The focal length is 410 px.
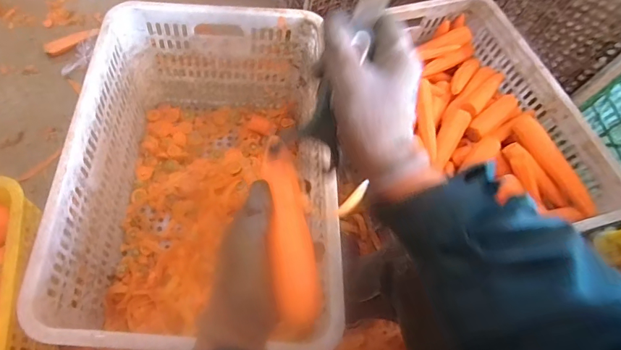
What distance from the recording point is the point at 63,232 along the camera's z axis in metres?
0.568

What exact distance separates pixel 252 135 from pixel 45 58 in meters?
0.662

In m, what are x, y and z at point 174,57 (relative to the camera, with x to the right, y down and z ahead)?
(-0.316, -0.269, 0.886)

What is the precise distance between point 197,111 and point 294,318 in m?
0.810

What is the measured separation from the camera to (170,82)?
962 mm

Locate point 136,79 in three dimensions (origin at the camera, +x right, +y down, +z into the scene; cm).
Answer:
(-41.1, -22.4, 89.3)

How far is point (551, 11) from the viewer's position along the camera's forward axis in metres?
1.014

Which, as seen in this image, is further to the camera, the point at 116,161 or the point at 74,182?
the point at 116,161

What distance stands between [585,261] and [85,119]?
2.185 ft

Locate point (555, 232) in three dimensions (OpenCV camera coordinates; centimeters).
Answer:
(15.3, 3.6, 29.3)

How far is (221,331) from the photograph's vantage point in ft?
0.982

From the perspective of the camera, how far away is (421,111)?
33.54 inches

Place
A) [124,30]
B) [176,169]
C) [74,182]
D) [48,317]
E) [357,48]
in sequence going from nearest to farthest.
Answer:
[357,48], [48,317], [74,182], [124,30], [176,169]

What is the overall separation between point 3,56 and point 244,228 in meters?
1.177

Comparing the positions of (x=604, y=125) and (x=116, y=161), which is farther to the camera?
(x=604, y=125)

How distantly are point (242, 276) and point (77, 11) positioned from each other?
1.221 metres

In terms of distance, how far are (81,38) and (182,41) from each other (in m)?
0.474

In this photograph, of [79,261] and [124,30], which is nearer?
[79,261]

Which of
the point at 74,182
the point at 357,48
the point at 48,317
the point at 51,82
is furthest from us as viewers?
the point at 51,82

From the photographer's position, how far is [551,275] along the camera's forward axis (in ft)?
0.929

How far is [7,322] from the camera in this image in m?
0.504

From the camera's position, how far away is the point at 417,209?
317 mm

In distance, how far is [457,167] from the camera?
2.822 feet
